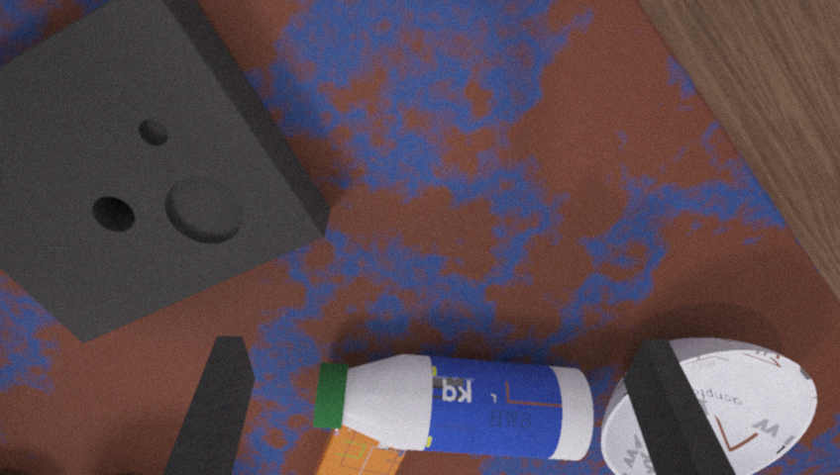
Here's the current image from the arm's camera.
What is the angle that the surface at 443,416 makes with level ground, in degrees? 33°
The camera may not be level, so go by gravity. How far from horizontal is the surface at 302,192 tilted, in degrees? 90°
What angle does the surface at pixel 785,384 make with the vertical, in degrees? 32°
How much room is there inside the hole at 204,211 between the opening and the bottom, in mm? 4 millimetres
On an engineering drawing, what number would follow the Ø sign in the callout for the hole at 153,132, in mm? 10 millimetres
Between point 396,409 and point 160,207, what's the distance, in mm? 130 millimetres
